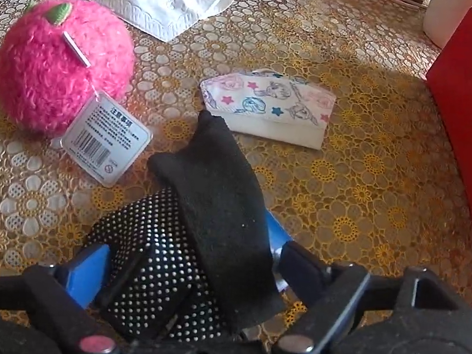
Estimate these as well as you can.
**Question:** If a scanner swept across the photo starting from its left edge, which would it reach first, the pink plush apple or the patterned face mask?
**Answer:** The pink plush apple.

**Question:** If the pink plush apple's image x-coordinate (increasing rightward) were mistakenly reported using the patterned face mask's, would the value be too large or too small?
**Answer:** Too large.

